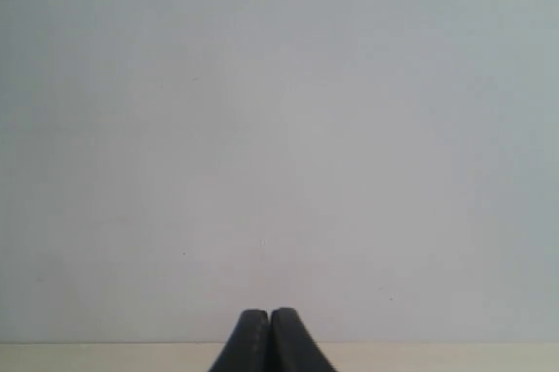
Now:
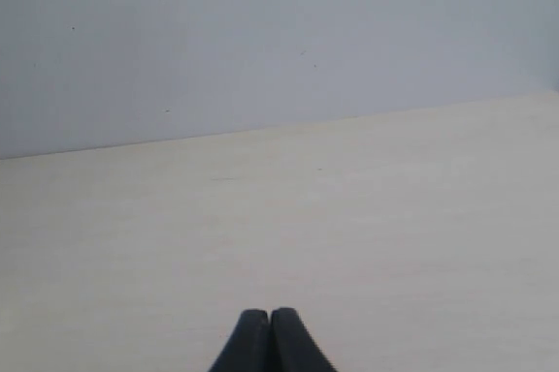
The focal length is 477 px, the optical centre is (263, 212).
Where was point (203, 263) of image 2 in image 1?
out of view
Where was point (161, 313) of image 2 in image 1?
out of view
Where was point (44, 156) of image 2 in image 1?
[145, 348]
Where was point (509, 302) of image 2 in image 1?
out of view
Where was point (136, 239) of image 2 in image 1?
out of view
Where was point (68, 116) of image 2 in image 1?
[171, 317]
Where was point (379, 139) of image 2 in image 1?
out of view
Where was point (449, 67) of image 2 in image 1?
[523, 313]
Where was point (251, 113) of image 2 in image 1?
[332, 330]
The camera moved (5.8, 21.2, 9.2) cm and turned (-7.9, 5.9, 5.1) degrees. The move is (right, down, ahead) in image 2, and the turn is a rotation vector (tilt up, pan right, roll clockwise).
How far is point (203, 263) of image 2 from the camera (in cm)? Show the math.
Same point in image 1: out of view, so can't triangulate
Depth by eye ≈ 43.8 cm
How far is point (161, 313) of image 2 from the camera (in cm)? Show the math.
Same point in image 1: out of view, so can't triangulate
Depth by eye ≈ 38.8 cm
